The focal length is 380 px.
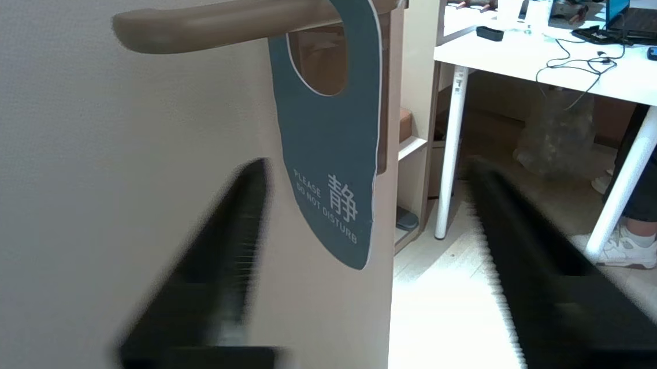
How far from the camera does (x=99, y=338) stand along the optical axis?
27.6 centimetres

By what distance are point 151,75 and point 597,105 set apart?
217.2 cm

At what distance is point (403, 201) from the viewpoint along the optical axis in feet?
4.763

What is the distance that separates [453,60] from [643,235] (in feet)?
2.875

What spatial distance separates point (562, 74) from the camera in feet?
2.822

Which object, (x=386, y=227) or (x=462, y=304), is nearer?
(x=386, y=227)

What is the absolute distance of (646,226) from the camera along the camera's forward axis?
1177mm

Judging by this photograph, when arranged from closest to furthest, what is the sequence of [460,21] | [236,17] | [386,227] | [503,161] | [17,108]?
[236,17]
[17,108]
[386,227]
[460,21]
[503,161]

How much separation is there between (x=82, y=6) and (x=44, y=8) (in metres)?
0.016

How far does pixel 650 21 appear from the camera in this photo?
107.7 centimetres

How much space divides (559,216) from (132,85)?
1.681m

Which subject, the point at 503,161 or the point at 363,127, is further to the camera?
the point at 503,161

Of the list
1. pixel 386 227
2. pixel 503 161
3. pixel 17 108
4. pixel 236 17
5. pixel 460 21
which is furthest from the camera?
pixel 503 161

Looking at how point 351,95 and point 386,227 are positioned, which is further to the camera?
point 386,227

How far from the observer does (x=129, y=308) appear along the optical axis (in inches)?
10.94

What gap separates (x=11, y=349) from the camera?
24.6 centimetres

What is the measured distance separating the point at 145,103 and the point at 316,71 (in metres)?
0.105

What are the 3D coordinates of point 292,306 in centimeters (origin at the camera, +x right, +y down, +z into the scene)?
(-3.5, 12.2, 37.5)

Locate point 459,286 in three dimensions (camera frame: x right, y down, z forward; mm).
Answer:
(448, 349, 1271)

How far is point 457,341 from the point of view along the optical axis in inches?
43.98

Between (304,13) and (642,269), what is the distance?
1.597 m

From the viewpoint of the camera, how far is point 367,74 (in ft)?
0.518

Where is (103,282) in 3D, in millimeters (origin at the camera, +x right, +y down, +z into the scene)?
(-152, 67, 257)
